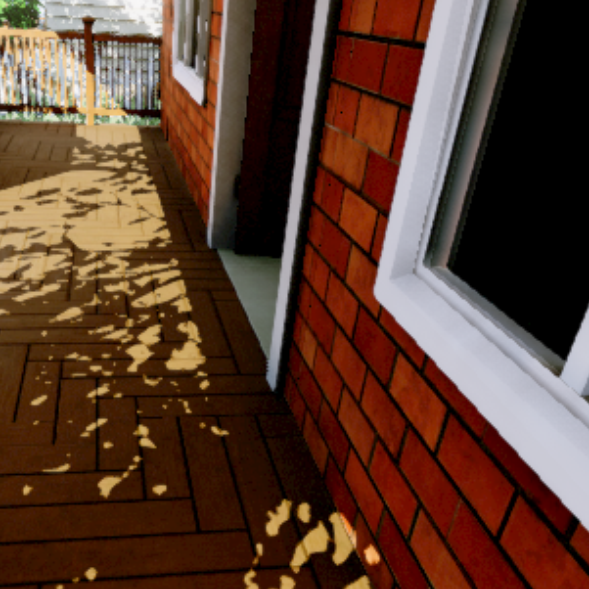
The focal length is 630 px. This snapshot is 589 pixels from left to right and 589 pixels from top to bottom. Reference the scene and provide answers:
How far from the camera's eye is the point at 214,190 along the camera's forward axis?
3.71 meters

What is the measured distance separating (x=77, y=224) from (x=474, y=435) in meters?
3.36

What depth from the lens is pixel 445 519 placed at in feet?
4.28

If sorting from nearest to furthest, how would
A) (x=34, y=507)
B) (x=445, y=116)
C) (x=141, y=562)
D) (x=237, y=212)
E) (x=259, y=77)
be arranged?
(x=445, y=116) < (x=141, y=562) < (x=34, y=507) < (x=259, y=77) < (x=237, y=212)

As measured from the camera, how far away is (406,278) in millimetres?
1485

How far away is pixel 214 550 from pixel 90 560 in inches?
13.2

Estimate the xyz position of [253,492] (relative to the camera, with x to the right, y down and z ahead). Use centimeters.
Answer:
(-13, 62, 188)

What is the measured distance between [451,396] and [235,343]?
5.15ft

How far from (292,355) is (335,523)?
69 cm

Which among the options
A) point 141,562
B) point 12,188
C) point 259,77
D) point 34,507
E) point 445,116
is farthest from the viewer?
point 12,188

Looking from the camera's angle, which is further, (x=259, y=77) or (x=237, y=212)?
(x=237, y=212)

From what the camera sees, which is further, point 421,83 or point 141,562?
point 141,562

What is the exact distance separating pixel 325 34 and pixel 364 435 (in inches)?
45.5

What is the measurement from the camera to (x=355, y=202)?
70.9 inches

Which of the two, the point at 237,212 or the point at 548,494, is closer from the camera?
the point at 548,494

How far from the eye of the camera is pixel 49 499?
1705 millimetres

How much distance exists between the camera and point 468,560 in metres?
1.22

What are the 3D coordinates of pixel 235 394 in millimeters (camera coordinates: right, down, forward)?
(-236, 393, 2381)

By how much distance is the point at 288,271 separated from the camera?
226 cm

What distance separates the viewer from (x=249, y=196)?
3.70 metres

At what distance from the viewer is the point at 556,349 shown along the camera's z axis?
2.15m

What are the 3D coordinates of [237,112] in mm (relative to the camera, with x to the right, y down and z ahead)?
(-340, -978, 3568)

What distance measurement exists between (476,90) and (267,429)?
1307 millimetres
